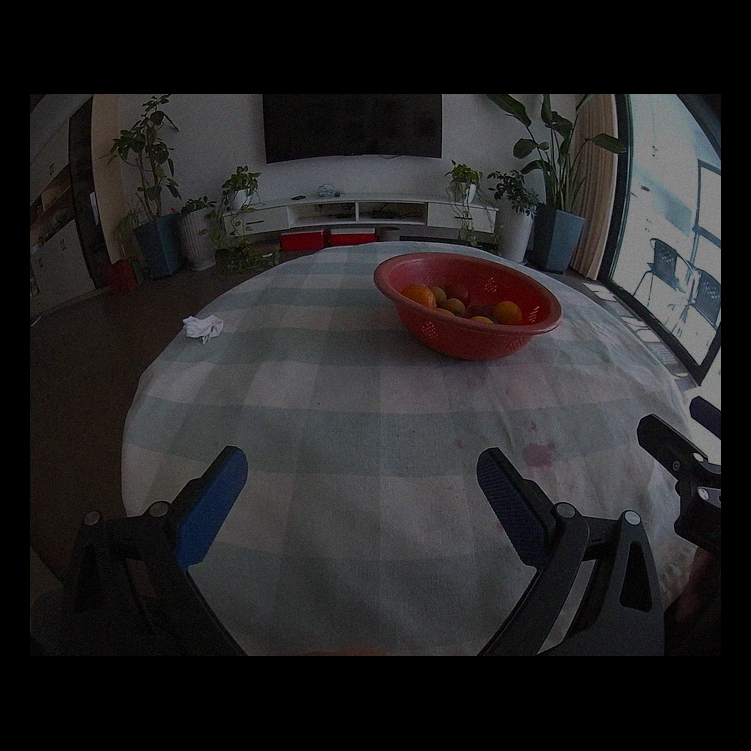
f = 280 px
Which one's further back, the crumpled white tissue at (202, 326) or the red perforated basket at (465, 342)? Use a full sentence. Measured from the camera, the farther of the crumpled white tissue at (202, 326) and the red perforated basket at (465, 342) is the crumpled white tissue.
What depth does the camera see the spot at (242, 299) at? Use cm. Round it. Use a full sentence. As far as I can tell, the spot at (242, 299) is 35 centimetres from the camera.
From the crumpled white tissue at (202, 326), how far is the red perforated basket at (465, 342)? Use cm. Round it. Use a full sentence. As the crow flies, the crumpled white tissue at (202, 326) to the red perforated basket at (465, 342) is 27 centimetres.
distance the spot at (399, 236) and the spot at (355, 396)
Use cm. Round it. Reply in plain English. Straight-line distance, the spot at (399, 236) to the spot at (355, 396): 242 centimetres.
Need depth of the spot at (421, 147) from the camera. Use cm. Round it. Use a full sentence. The spot at (421, 147) lies at roughly 180 centimetres from the camera.
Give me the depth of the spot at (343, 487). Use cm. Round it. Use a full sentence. Seen from the camera, the spot at (343, 487) lies at a depth of 16 centimetres.
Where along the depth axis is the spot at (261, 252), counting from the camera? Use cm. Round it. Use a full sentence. As far as I can tell, the spot at (261, 252) is 223 centimetres from the camera.
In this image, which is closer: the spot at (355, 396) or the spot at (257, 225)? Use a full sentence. In the comparison between the spot at (355, 396) and the spot at (257, 225), the closer to the camera is the spot at (355, 396).
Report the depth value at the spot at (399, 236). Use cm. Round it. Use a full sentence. The camera sees the spot at (399, 236) at a depth of 227 centimetres.
